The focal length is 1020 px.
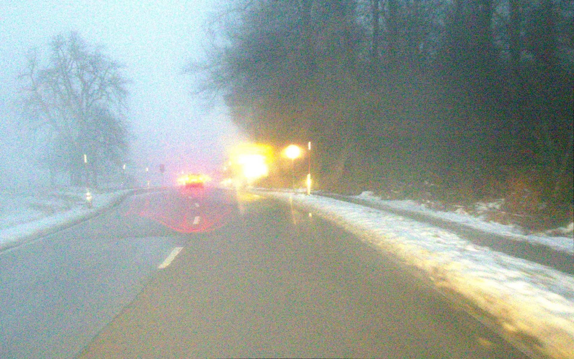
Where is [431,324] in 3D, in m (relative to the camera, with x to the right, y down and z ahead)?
(1.41, 1.43, 9.89)

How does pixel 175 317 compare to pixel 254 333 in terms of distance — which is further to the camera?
pixel 175 317

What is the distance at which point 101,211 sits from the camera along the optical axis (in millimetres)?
37561

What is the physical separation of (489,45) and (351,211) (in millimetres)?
16015

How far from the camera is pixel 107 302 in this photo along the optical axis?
1193 centimetres

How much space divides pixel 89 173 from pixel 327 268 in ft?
88.4

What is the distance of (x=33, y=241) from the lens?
2287cm

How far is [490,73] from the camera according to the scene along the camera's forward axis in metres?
41.6

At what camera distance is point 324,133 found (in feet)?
158

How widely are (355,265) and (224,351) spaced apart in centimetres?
774

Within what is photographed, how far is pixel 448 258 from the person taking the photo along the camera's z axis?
48.9ft

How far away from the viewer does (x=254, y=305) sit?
1138 cm

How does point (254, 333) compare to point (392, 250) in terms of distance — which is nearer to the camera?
point (254, 333)

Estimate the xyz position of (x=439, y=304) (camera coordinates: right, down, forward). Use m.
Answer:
(1.71, 1.40, 11.28)

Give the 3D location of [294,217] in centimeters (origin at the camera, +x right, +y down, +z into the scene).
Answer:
(44, 191, 4793)

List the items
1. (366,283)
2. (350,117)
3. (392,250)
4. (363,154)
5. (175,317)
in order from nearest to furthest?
(175,317) → (366,283) → (392,250) → (350,117) → (363,154)

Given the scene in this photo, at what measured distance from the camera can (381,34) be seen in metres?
44.9

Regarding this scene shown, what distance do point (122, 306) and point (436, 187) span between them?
3371 centimetres

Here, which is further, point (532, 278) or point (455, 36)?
point (455, 36)

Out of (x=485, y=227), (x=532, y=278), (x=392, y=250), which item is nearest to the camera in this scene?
(x=532, y=278)

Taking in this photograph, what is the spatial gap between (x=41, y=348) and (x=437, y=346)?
335cm

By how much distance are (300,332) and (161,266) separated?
6.69 meters

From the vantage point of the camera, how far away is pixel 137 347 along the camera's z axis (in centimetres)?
867
